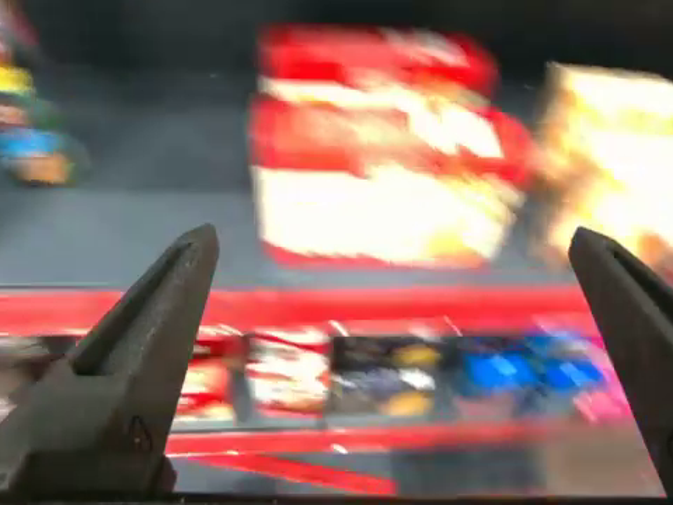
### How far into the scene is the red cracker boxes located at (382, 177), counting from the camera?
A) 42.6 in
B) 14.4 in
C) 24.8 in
B) 14.4 in

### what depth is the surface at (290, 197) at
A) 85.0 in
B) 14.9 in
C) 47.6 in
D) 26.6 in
B) 14.9 in

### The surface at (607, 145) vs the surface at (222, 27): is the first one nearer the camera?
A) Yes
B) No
A) Yes

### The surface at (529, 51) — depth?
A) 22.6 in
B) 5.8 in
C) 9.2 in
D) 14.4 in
A) 22.6 in

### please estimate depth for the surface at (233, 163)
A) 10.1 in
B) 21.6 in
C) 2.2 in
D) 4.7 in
B) 21.6 in

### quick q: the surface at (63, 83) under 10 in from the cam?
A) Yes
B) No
B) No

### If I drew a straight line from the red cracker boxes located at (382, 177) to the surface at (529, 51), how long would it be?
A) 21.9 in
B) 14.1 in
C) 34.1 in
B) 14.1 in

